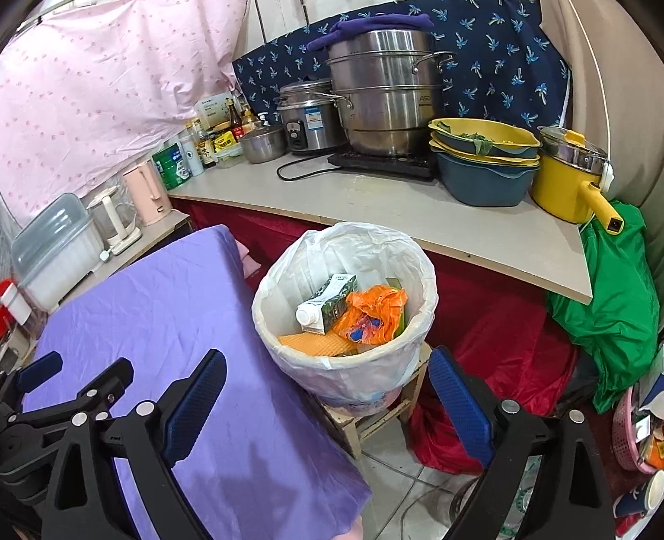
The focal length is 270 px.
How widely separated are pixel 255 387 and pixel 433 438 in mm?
673

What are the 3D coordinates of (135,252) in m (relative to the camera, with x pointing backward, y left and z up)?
(-0.717, 0.656, 0.066)

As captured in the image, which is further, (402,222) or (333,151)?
(333,151)

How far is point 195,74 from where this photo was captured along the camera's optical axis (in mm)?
904

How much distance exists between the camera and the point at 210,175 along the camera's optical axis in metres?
0.967

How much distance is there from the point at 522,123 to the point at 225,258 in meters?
0.832

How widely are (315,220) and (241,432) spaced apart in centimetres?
39.4

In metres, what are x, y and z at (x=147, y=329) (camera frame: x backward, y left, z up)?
(-0.388, 0.331, -0.104)

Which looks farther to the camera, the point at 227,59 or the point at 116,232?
the point at 227,59

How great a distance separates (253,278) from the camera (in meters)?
0.762

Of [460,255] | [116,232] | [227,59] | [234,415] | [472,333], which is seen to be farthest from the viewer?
[227,59]

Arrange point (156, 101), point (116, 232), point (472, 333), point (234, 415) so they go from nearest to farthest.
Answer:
point (234, 415) → point (472, 333) → point (116, 232) → point (156, 101)

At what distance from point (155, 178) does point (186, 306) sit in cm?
69.5

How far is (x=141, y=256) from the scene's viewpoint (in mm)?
729

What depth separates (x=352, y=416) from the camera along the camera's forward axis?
455 millimetres

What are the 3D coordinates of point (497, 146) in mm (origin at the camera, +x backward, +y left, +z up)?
(-341, -269, 203)

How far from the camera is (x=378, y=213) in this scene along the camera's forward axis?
0.476 meters

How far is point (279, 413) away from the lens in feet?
0.895

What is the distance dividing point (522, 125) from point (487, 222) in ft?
1.352

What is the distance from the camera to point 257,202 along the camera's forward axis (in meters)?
0.616

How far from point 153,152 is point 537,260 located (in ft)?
4.529

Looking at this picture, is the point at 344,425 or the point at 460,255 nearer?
the point at 460,255

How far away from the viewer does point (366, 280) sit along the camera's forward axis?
48.6 centimetres
